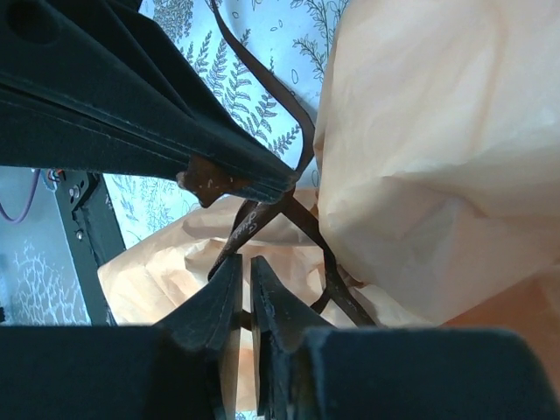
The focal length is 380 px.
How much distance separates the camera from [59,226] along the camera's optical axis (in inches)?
17.83

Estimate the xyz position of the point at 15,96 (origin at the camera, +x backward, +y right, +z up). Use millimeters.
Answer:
(-78, -58, 25)

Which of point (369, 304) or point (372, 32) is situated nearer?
point (372, 32)

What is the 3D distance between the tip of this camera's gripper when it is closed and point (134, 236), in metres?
0.229

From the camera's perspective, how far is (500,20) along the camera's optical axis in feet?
0.241

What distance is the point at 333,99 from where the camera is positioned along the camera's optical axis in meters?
0.105

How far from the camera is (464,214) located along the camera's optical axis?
0.101 m

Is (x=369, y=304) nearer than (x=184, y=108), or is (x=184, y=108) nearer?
(x=184, y=108)

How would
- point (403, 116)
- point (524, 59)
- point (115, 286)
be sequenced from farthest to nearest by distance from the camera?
point (115, 286)
point (403, 116)
point (524, 59)

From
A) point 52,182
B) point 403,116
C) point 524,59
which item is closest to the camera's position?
point 524,59

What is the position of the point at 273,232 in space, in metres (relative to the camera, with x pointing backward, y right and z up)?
(-0.155, -0.003, -0.009)

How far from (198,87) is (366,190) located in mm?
65

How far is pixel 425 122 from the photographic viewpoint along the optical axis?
82 millimetres

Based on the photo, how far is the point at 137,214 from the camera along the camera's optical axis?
1.103ft

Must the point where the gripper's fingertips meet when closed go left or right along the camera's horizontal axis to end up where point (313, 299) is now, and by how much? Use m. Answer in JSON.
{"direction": "right", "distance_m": 0.027}

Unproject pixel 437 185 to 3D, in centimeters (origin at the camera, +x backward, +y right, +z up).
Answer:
(-8.4, 3.4, 0.5)

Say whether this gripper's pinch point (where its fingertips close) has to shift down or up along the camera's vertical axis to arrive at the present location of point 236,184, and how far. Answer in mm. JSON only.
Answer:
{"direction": "up", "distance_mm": 28}

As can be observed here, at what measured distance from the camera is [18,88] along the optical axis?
7.8 centimetres

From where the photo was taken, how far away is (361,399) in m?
0.033

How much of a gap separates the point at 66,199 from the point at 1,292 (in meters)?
0.404

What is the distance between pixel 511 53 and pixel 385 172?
0.031m

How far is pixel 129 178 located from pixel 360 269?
0.277 meters

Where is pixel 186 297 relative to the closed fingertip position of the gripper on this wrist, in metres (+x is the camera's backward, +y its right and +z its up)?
(-0.033, -0.032, -0.023)

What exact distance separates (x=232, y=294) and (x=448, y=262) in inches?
2.41

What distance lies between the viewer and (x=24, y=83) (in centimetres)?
7.7

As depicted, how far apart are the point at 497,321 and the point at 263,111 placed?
0.163 m

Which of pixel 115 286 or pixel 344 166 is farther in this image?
pixel 115 286
